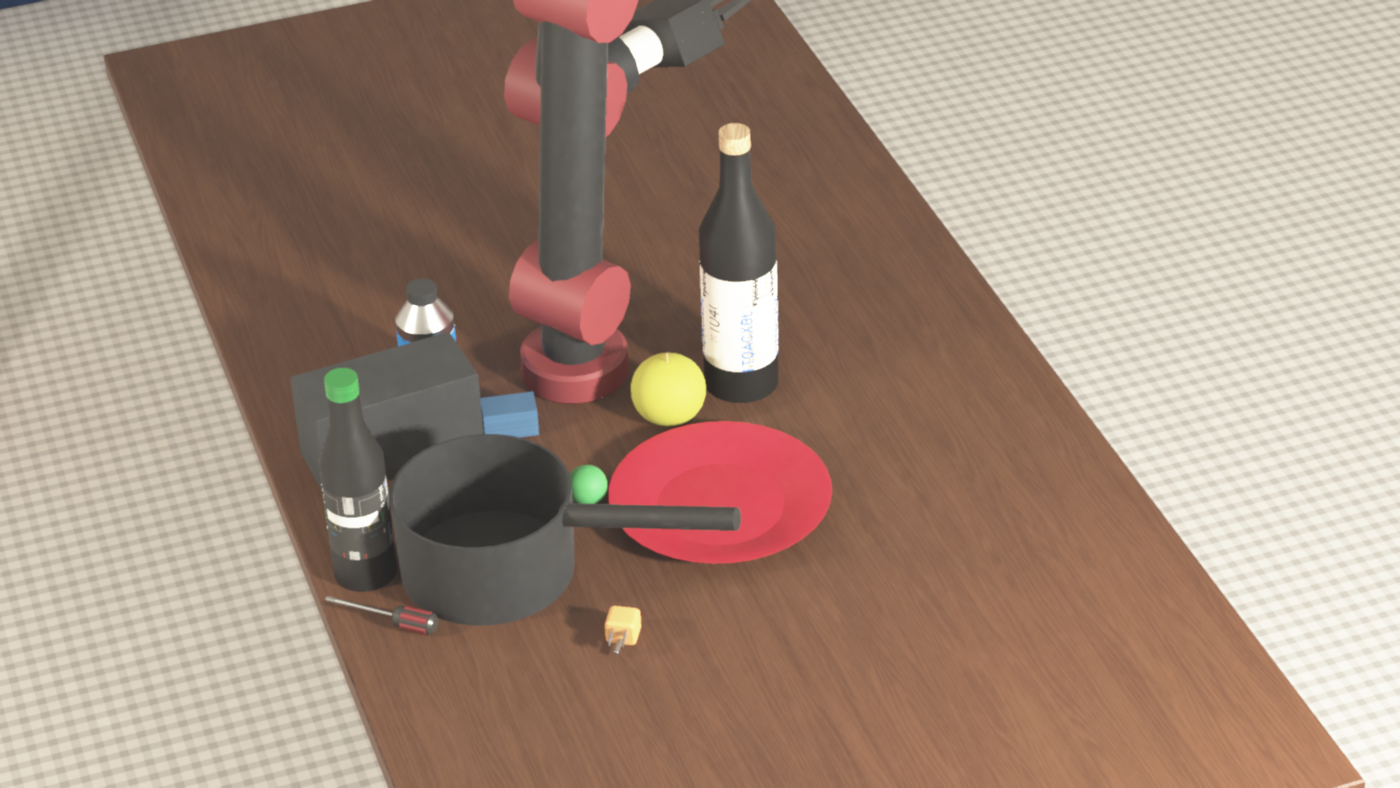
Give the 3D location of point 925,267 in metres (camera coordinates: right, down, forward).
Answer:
(0.241, -0.135, 3.302)

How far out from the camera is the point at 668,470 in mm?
3030

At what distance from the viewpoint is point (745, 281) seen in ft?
9.95

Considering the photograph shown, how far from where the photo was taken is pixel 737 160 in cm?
297.4

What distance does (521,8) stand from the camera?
2935 mm

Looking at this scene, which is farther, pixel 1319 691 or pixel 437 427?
pixel 1319 691

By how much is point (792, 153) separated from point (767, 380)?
0.45m

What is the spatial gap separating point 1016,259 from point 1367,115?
70.6cm

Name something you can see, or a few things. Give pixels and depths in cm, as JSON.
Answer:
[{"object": "block", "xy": [510, 415], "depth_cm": 307.2}, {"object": "pot", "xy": [499, 510], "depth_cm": 299.3}]

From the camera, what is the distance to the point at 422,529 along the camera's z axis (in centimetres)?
296.5

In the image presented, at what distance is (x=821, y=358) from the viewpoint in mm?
3179

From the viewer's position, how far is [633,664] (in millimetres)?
2820

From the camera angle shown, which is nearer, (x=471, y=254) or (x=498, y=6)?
(x=471, y=254)

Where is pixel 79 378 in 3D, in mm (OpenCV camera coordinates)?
(-910, -23, 4525)

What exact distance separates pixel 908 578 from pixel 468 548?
41.8 centimetres

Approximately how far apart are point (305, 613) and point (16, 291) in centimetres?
91.6

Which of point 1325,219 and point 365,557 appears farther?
point 1325,219

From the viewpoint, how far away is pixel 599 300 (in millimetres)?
3074
